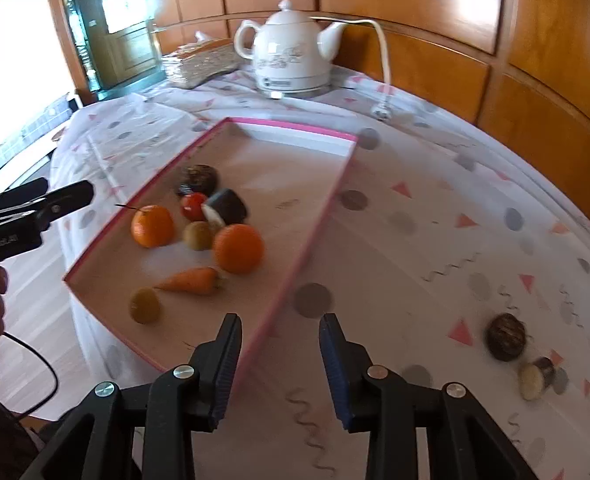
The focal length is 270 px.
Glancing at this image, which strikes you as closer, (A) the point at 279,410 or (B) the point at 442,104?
(A) the point at 279,410

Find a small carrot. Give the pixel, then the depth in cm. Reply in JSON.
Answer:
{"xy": [191, 279], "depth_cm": 19.6}

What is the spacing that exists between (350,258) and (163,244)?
17.4cm

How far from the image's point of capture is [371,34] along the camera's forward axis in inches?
15.51

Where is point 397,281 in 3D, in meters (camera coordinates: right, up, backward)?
(0.088, -0.035, -0.219)

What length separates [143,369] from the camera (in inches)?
6.59

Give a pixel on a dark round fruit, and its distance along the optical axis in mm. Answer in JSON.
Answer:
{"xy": [504, 337], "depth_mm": 162}

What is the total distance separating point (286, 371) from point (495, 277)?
22.5 centimetres

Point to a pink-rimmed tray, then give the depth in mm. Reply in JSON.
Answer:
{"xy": [285, 124], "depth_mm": 327}

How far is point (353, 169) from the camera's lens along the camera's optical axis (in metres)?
0.306

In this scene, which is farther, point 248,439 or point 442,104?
point 442,104

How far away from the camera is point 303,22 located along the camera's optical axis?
0.368 m

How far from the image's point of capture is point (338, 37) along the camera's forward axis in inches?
14.88

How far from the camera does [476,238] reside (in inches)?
9.83

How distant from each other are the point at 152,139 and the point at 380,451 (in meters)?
0.487

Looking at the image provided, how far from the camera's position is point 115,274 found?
8.62 inches

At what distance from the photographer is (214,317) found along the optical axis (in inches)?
7.62

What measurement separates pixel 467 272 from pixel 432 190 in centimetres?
11.1

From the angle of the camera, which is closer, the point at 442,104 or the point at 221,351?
the point at 221,351

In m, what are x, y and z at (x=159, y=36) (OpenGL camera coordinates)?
(-0.709, 1.115, -1.013)
